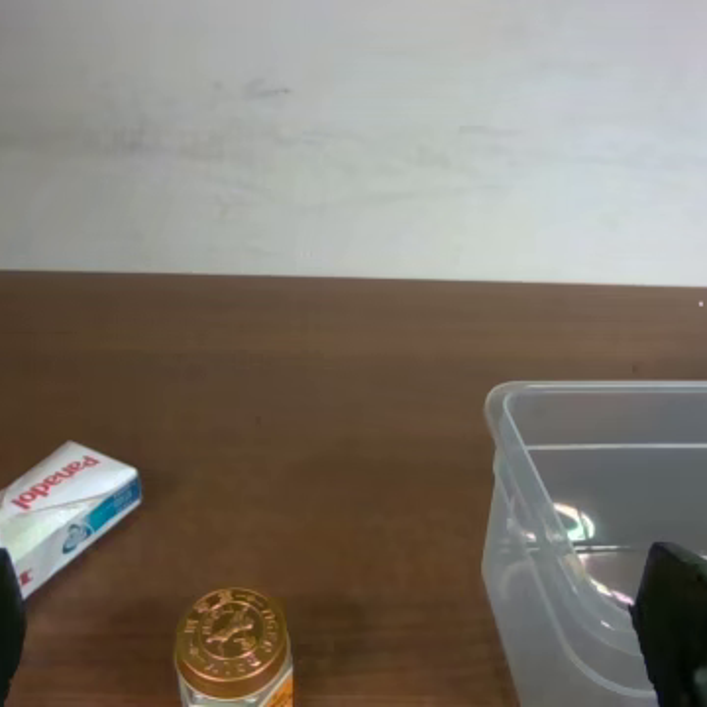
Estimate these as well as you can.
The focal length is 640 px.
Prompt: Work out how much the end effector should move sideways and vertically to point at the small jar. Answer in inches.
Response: left by 1.3 and down by 4.6

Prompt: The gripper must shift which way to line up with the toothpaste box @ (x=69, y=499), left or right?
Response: left

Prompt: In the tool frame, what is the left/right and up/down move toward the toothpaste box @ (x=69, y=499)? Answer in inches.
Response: left by 5.2 and down by 5.1

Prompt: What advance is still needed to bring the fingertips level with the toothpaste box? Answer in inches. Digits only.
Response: 7.0

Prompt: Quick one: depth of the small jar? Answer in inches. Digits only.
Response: 8.4

